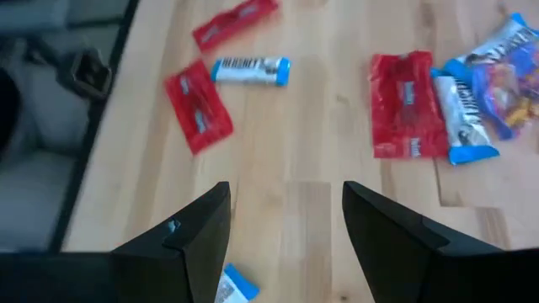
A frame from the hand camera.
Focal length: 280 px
Question: If the screen darkens row by row starting at the top, which of the red candy at (408, 123) or the long red sweet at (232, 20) goes dark first?
Answer: the long red sweet

Question: If your gaze crosses the photo side to side and lands on the long red sweet later than the red candy at (408, 123), which edge is it heading toward, left or right?
Answer: left

Question: If the long red sweet were spun around to face directly toward the red candy at (408, 123), which side of the picture would it be facing, right or left?
Answer: right

